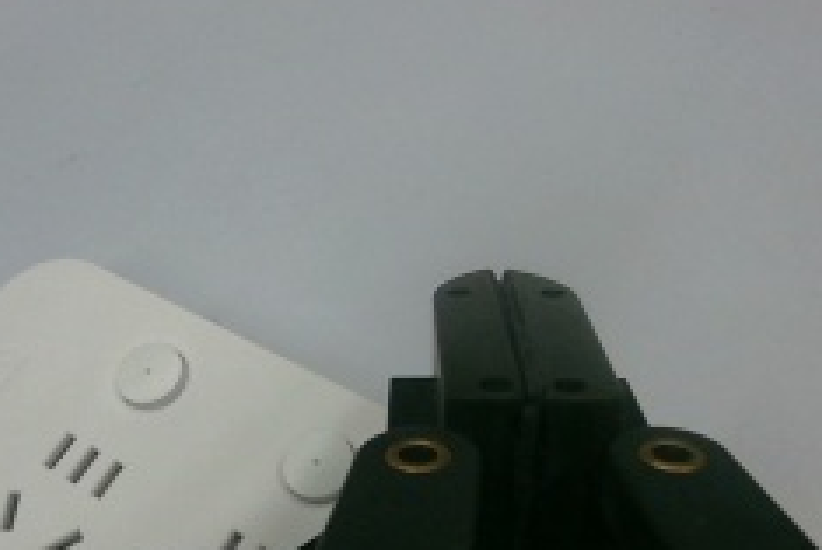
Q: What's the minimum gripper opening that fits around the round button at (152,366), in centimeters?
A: 1.5 cm.
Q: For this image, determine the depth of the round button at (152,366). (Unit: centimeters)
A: 15.9 cm.
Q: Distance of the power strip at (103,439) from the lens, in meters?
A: 0.154 m.
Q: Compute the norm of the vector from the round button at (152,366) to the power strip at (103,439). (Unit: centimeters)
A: 1.8 cm.
